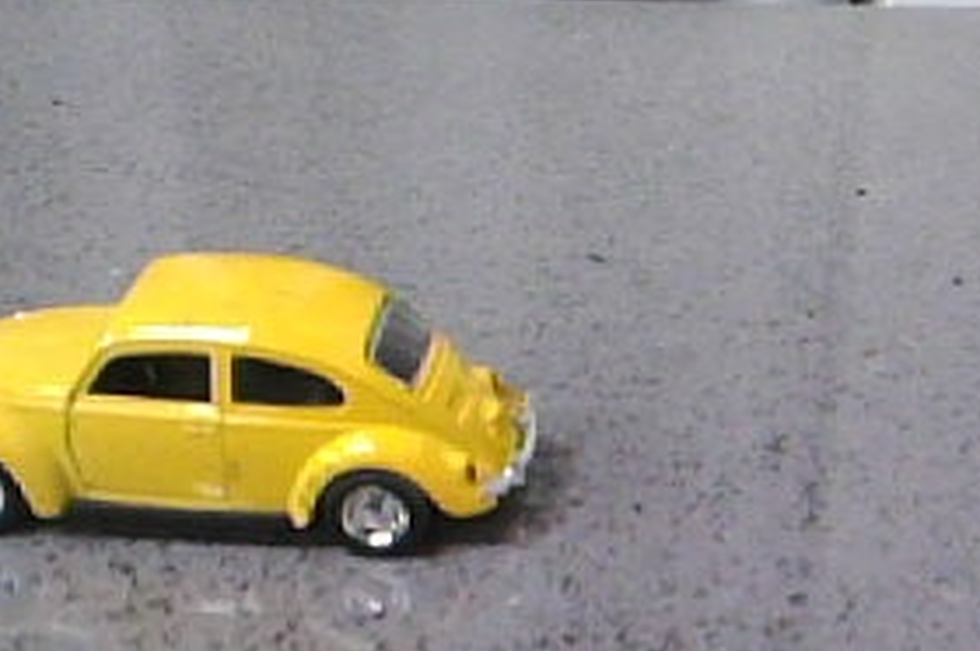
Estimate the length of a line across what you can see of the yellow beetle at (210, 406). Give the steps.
Real size ≈ 4.7 cm
Edges: (204, 509), (219, 254)
Size in the image = sqrt((219 - 204)^2 + (509 - 254)^2) = 255 px
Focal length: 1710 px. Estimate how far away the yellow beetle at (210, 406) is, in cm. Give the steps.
Distance = focal length * real size / size in the image = 1710 * 4.7 / 255 = 31.5 cm
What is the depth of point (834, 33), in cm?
60.6
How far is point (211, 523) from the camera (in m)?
0.31
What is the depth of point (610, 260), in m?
0.42
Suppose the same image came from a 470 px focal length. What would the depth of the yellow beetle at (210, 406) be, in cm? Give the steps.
Distance = focal length * real size / size in the image = 470 * 4.7 / 255 = 8.7 cm
